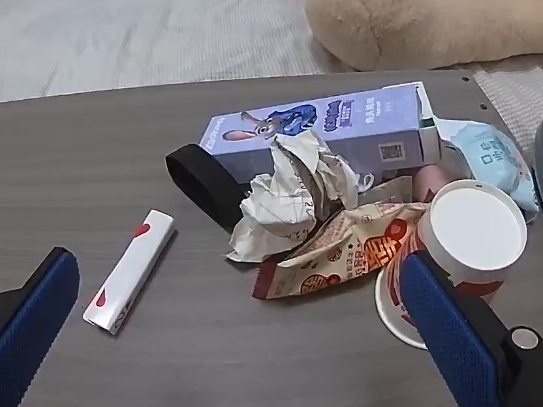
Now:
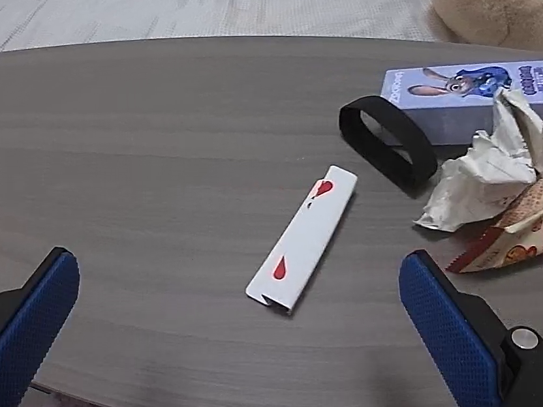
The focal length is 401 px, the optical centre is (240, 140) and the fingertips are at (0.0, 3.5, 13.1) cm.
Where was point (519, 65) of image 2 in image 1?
[332, 100]
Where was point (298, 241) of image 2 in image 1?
[120, 275]
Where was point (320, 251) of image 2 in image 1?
[137, 283]
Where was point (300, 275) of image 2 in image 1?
[116, 304]
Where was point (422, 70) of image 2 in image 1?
[241, 114]
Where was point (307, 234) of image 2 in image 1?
[127, 269]
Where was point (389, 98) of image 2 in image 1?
[204, 146]
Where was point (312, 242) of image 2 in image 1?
[130, 275]
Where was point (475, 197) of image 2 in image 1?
[271, 233]
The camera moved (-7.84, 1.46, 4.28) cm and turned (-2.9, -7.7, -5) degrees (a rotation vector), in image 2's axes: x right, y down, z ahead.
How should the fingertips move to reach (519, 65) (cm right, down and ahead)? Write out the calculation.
In image 1: (332, 100)
Lens distortion: too large to triangulate
Depth by eye ≈ 20.2 cm
Right of the camera ≈ 17.4 cm
Down from the camera ≈ -4.7 cm
Offset = (right, down, depth) − fingertips = (17.4, -4.7, 20.2) − (0.0, 3.5, 13.1) = (17.4, -8.2, 7.1) cm
Between the fingers? no
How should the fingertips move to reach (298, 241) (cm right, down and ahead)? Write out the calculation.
In image 1: (120, 275)
Lens distortion: too large to triangulate
Depth by eye ≈ 19.2 cm
Right of the camera ≈ 2.9 cm
Down from the camera ≈ 5.0 cm
Offset = (right, down, depth) − fingertips = (2.9, 5.0, 19.2) − (0.0, 3.5, 13.1) = (2.9, 1.5, 6.1) cm
Between the fingers? no
